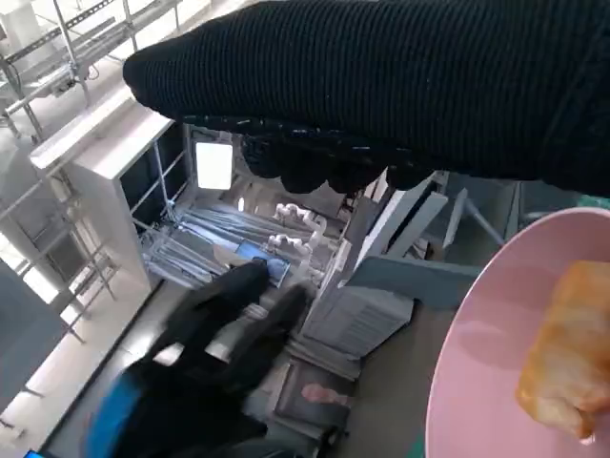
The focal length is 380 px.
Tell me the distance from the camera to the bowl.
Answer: 0.263 m or so.
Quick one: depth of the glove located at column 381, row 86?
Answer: I'd say 0.071 m.
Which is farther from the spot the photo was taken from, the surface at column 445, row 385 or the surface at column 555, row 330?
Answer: I think the surface at column 445, row 385.
